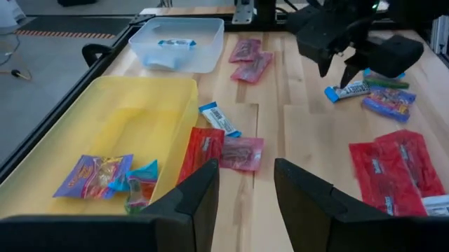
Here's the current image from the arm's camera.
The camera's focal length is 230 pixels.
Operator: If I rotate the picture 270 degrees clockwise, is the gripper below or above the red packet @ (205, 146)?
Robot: above
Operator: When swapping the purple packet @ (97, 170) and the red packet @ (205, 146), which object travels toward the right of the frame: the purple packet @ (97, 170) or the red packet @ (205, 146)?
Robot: the purple packet
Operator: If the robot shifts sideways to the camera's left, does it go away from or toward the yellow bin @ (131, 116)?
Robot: toward
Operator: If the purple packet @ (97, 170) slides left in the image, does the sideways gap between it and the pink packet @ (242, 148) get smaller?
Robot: no
